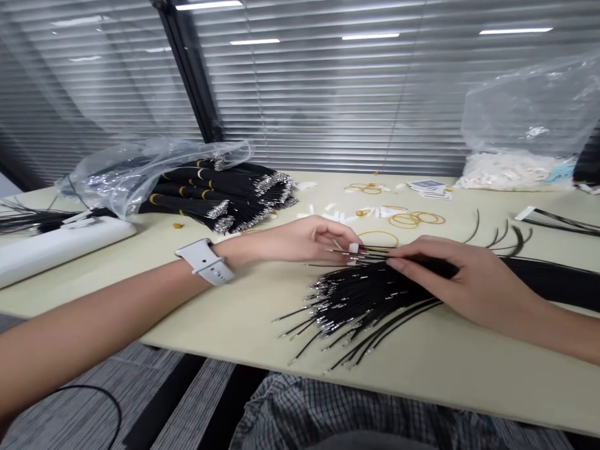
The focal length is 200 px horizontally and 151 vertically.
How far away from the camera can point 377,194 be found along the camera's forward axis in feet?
1.404

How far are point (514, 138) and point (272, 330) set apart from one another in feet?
2.149

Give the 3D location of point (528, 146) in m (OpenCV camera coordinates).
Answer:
(0.474, -0.216, 0.399)

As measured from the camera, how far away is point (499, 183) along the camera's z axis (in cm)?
41.7

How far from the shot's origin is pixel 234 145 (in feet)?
1.403

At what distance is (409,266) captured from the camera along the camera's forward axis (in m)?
0.177

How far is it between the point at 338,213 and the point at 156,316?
0.277 meters

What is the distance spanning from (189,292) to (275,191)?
0.846 ft

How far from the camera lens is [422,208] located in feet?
1.177

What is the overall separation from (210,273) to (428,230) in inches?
11.57

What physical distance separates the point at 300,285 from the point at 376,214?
0.695ft

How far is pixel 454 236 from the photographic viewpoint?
0.280 m

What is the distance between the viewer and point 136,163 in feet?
1.043

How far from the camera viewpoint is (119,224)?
29.6 centimetres

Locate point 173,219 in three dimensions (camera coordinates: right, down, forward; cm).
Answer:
(-20.9, -1.2, 35.1)

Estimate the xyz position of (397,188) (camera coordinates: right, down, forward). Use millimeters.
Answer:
(225, -111, 456)

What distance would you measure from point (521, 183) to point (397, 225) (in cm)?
34.7

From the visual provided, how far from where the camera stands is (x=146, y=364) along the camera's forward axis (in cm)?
78.3
